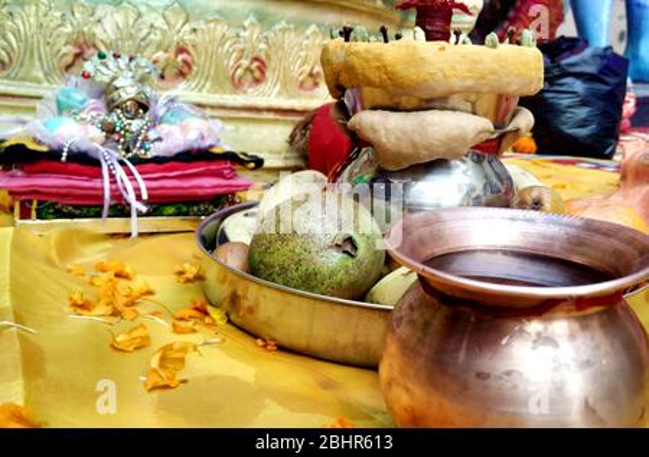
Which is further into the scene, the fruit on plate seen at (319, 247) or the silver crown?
silver crown

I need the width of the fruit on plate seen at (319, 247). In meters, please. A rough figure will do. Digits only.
0.09

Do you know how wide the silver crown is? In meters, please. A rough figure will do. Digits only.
0.07

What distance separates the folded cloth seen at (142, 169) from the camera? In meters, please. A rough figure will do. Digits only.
0.93

